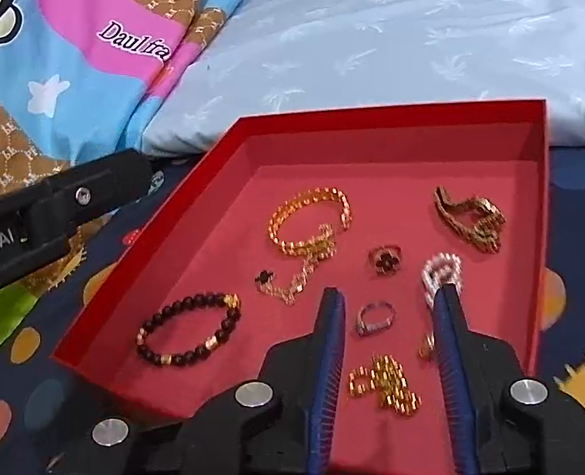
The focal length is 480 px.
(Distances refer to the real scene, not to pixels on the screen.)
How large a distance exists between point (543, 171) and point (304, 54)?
1.050 feet

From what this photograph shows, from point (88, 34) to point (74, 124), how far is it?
0.166 metres

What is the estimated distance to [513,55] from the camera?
343 mm

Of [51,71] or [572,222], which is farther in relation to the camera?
[51,71]

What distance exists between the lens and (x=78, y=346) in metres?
0.259

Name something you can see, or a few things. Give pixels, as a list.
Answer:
- tray (529, 208)

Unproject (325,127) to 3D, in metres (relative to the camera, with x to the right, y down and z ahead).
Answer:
(0.024, -0.082, 0.350)

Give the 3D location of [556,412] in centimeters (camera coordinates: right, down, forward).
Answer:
(4.3, 3.1, 6.8)

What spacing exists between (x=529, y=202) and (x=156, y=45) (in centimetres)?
47.8

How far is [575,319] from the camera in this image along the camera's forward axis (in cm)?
20.0

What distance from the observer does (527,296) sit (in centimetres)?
22.1

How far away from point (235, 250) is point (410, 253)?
0.126 metres

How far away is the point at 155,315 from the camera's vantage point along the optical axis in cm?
30.7

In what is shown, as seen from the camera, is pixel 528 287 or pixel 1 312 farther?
pixel 1 312

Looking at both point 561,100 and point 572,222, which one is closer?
point 572,222

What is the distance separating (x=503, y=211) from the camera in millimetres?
271

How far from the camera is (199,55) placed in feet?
1.922

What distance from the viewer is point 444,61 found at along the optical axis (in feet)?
1.215
